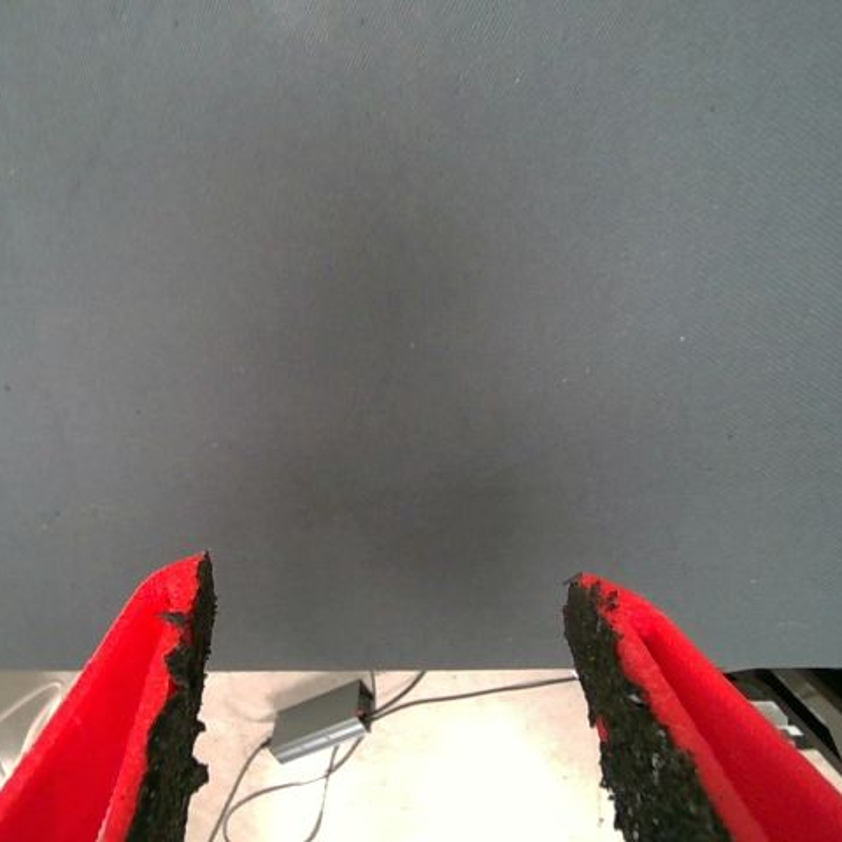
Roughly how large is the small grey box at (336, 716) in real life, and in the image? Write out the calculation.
True size ≈ 23.7 cm
Edge pixels: (271, 742), (372, 703)
Apparent size = √((372 - 271)² + (742 - 703)²) = 108 px
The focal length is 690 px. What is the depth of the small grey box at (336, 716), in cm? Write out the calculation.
Depth = focal length · true size / apparent size = 690 · 23.7 / 108 = 151.4 cm
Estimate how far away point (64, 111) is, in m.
0.168
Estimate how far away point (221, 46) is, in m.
0.158
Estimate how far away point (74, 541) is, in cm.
21.9
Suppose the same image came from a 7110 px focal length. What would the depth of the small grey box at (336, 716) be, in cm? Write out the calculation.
Depth = focal length · true size / apparent size = 7110 · 23.7 / 108 = 1560.2 cm
